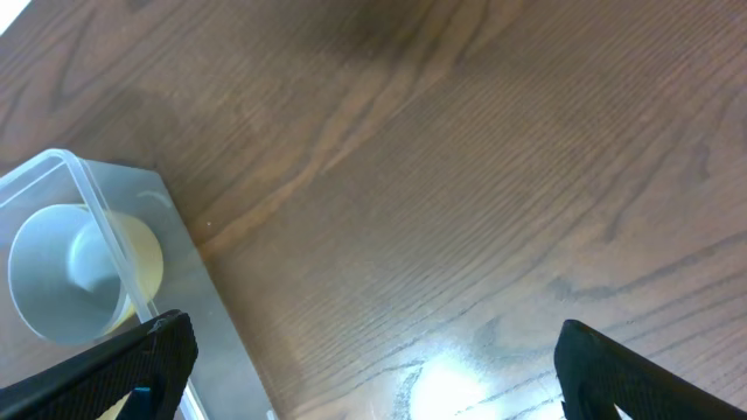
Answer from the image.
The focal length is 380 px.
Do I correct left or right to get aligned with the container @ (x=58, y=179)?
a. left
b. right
a
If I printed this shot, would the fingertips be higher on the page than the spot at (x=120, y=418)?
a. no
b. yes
b
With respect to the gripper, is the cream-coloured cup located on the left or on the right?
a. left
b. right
a
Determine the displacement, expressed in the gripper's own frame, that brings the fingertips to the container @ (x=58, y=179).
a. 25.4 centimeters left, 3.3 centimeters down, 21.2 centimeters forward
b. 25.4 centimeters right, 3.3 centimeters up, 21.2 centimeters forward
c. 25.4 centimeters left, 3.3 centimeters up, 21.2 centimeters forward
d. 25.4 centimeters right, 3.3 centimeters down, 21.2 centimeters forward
a
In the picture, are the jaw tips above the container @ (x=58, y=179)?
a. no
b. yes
a
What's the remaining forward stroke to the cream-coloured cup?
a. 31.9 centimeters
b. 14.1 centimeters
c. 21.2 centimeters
c
